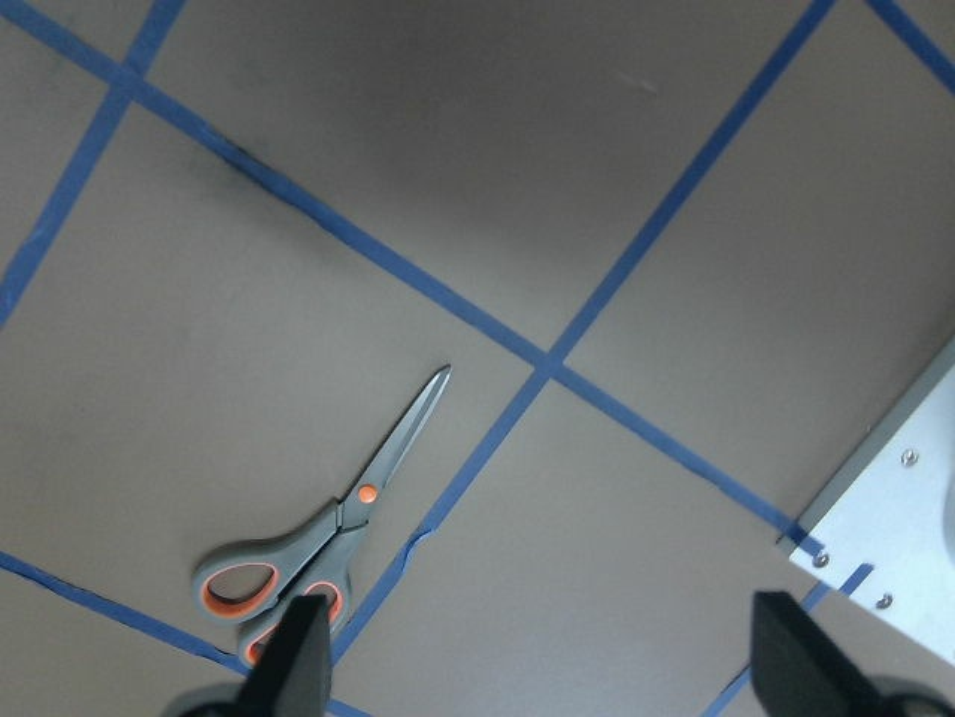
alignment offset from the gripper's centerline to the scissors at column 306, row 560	106 mm left; 71 mm down.
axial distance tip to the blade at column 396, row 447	205 mm.
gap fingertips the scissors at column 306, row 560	239 mm.
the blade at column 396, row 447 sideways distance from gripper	58 mm left.
